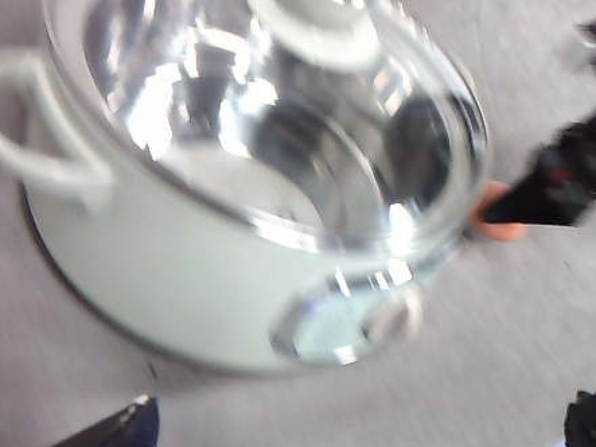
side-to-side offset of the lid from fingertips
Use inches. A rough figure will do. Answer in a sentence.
For the fingers to line up with the lid, the hand should shift 2 in to the left.

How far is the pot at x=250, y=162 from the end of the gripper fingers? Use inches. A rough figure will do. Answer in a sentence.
The distance from the fingertips to the pot is 13 in.

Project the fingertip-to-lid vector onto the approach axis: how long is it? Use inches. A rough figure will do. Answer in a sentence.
The axial distance from the jaws to the lid is 12 in.

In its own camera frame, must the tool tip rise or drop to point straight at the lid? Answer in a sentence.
As shown by the wrist cam, the gripper reaches the lid in aim by moving up.

